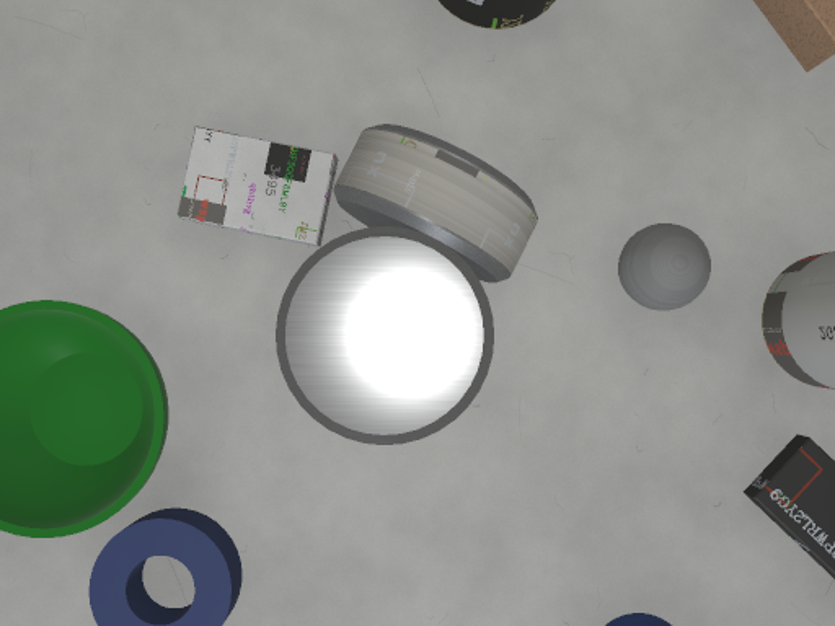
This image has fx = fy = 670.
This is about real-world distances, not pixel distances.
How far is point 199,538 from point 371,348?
~6.1 inches

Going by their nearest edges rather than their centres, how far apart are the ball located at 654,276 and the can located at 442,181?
~1.9 inches

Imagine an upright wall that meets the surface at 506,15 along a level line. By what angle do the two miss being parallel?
~0°

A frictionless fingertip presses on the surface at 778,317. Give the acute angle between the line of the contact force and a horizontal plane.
~0°

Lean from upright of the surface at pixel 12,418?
~43°

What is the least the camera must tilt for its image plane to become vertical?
~88°

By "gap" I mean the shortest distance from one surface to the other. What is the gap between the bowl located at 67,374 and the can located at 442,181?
~4.2 inches

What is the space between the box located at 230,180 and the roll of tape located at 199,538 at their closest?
~5.5 inches

